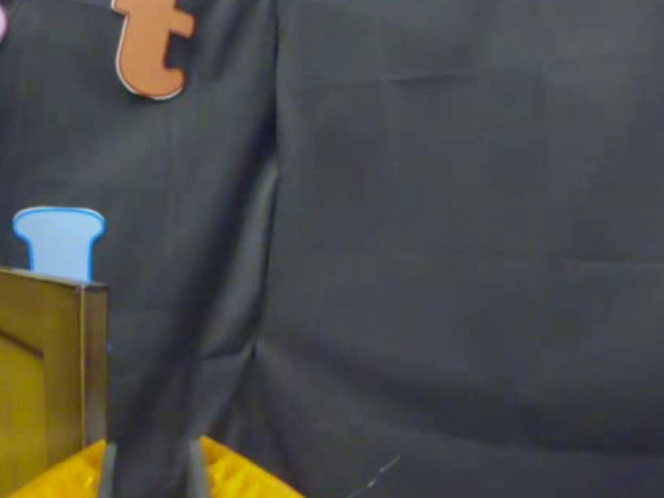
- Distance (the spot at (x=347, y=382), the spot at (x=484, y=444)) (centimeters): 25.3
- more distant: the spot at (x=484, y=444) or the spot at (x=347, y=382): spot at (x=347, y=382)
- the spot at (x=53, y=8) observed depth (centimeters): 69.6
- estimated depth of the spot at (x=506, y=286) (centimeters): 72.9
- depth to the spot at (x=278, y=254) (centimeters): 92.3
